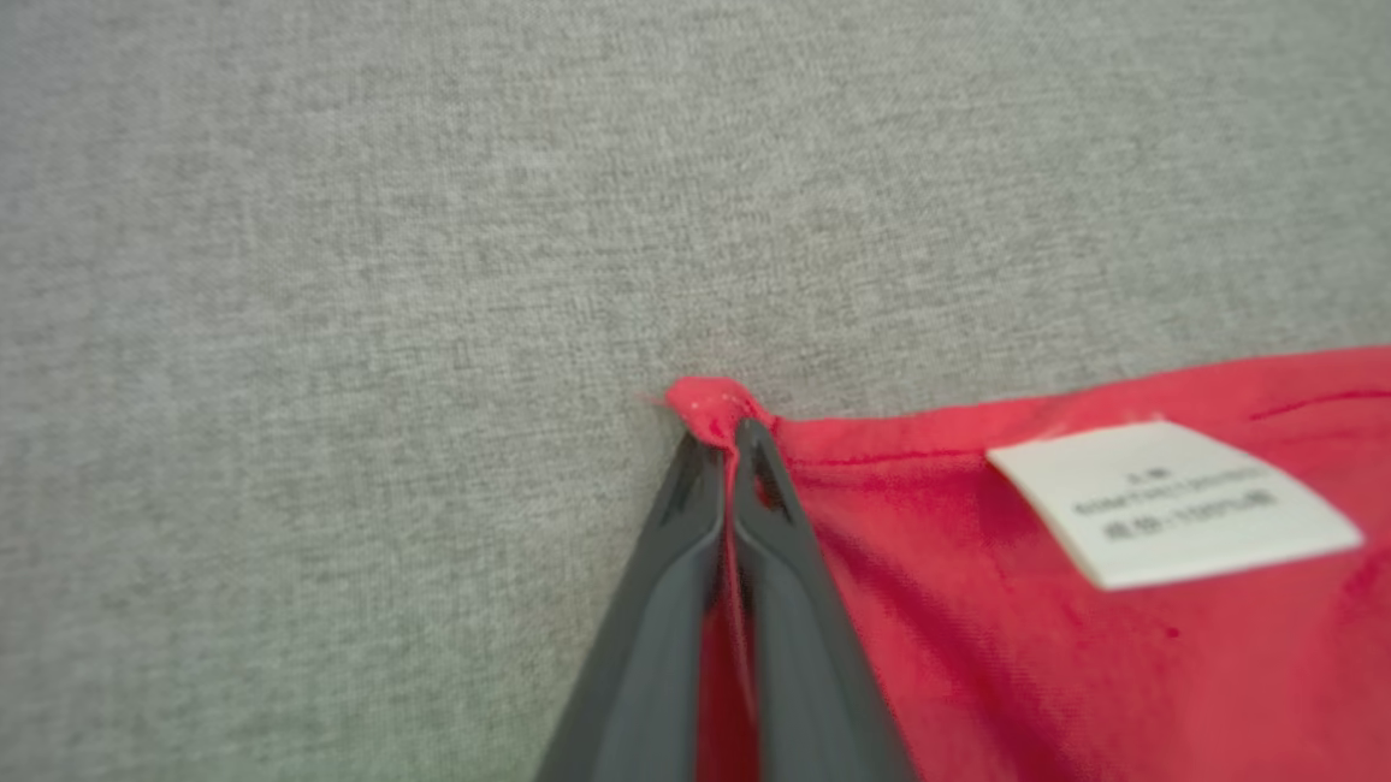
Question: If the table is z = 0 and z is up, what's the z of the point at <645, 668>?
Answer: Its height is 1.7cm.

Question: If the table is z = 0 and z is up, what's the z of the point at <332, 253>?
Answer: Its height is 0.0cm.

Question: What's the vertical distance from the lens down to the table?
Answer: The camera is at 8.3cm.

